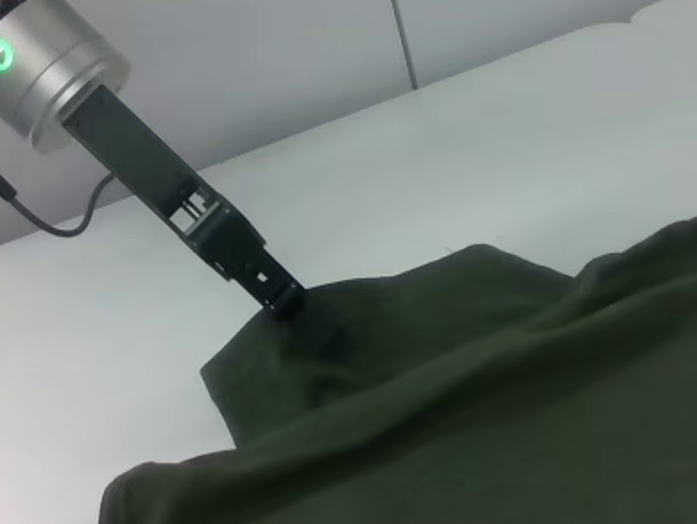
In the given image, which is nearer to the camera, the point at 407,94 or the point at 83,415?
the point at 83,415

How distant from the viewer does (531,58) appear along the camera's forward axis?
78.8 cm

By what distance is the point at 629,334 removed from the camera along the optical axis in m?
0.454

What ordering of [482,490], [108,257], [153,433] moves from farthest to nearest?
[108,257] > [153,433] > [482,490]

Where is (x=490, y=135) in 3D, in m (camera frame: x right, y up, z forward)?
(0.090, 0.081, 0.691)

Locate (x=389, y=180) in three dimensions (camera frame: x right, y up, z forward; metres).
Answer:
(0.026, 0.051, 0.673)

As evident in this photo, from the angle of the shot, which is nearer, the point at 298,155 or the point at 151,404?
the point at 151,404

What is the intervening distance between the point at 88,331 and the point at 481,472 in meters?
0.283

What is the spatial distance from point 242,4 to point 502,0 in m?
0.196

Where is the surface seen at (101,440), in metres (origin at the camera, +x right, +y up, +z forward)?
(-0.115, -0.083, 0.511)

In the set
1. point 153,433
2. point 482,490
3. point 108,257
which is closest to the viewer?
point 482,490

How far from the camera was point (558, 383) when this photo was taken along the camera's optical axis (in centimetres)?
44.0

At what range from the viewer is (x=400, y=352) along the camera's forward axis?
1.620ft

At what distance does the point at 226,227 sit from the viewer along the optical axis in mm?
489

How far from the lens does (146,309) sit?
2.012 ft

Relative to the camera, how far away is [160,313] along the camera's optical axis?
1.984ft

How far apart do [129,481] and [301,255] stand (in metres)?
0.199

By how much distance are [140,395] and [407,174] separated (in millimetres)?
229

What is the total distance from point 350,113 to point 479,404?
390 millimetres

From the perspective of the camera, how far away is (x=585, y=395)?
1.410ft

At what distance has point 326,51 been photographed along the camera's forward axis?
79.2 centimetres

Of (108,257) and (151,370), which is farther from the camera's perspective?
(108,257)

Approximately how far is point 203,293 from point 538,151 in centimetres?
21.7
